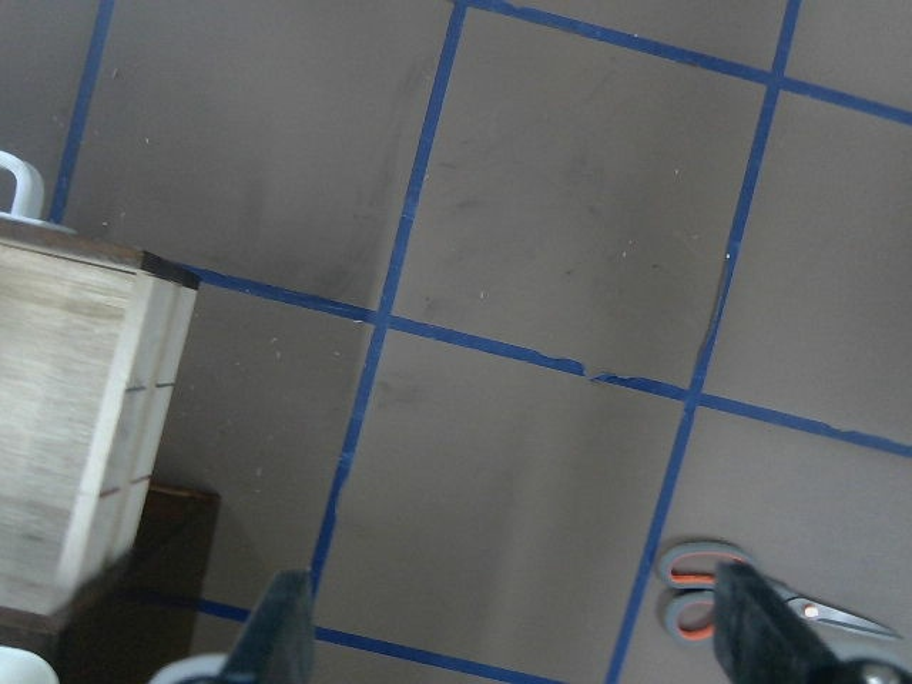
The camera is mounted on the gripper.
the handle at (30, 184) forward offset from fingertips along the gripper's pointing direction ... 0.180 m
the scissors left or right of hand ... right
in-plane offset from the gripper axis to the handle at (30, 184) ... left: 0.228 m, up: 0.119 m
